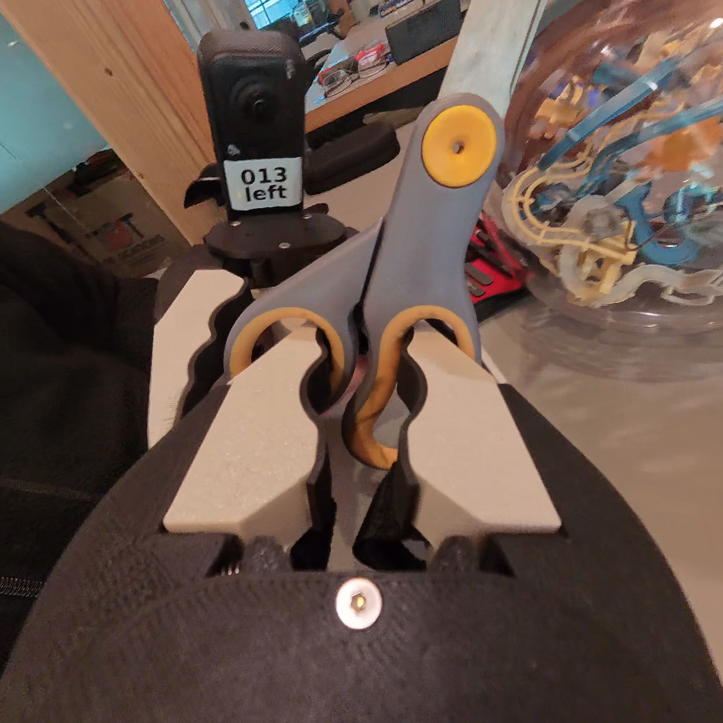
> Find the depth of the spot at (314, 314). Answer in inches. A rough figure will do. Say it as you would aloud.
four inches
> Checking: how far is the spot at (64, 523) from my camera right now in inches? A rough figure will do. Say it as you would aloud.
nine inches
> Distance, the spot at (687, 464) to the spot at (244, 78) in inches? A rough figure will do. Say it as you would aloud.
eleven inches
> Distance from the spot at (263, 710) to the spot at (64, 523) in inches? A rough figure will do. Say it as you would aloud.
ten inches
